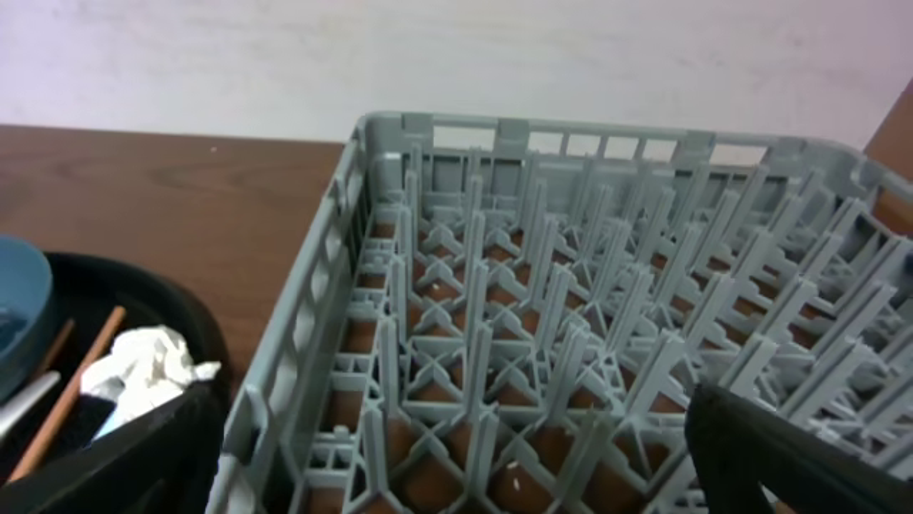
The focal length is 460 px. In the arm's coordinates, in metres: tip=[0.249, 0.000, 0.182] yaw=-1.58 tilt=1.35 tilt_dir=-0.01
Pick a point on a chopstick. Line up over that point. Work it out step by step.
Chopstick: pixel (52, 423)
Going straight down, the gripper lands: below the picture
Error right in the picture ≈ -0.243 m
Error up in the picture ≈ 0.107 m
Picture right, in the arm's axes = (cos(yaw), sin(yaw)) = (cos(-1.58), sin(-1.58)) = (-0.009, -1.000)
Picture up, in the arm's axes = (-sin(yaw), cos(yaw)) = (1.000, -0.009)
Move = error right * picture right + error up * picture up = -0.243 * (-0.009, -1.000) + 0.107 * (1.000, -0.009) = (0.109, 0.242) m
Target = tip + move = (0.249, 0.000) + (0.109, 0.242) = (0.358, 0.242) m
Length of the move = sqrt(0.109^2 + 0.242^2) = 0.265 m
Lined up before moving (within 0.02 m)? 0.265 >= 0.02, so no
